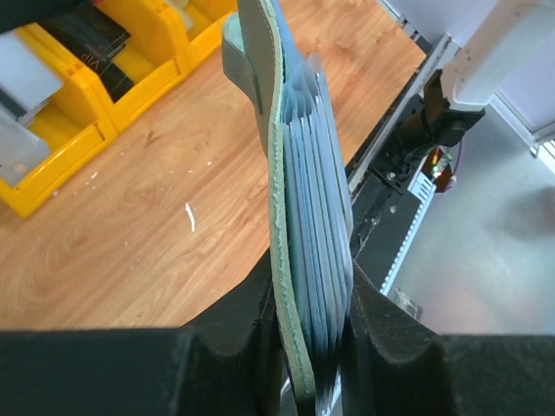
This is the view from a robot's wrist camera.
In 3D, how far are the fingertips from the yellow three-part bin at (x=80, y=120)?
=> 37.8 centimeters.
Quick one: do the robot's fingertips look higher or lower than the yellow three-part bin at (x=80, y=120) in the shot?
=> Lower.
